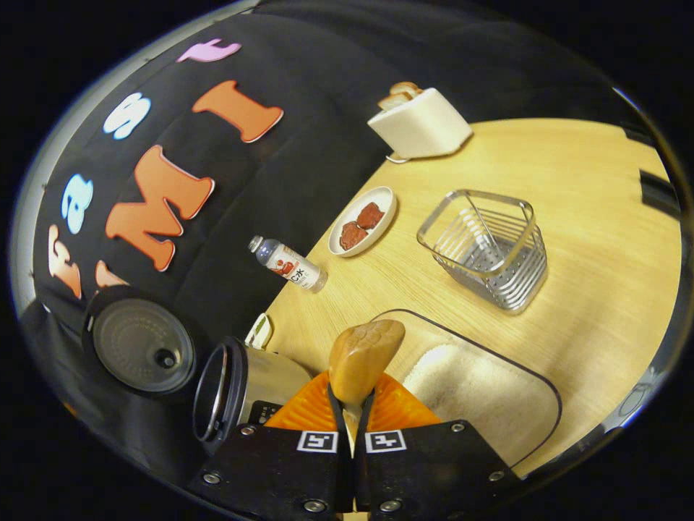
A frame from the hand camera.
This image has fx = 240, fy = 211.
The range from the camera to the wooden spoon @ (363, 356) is 9 centimeters.
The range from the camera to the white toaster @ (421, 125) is 35 centimeters.
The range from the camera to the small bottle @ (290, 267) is 47 centimeters.
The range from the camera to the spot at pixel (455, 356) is 19 centimeters.
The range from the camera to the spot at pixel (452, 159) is 41 centimeters.
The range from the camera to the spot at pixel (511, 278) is 16 centimeters.
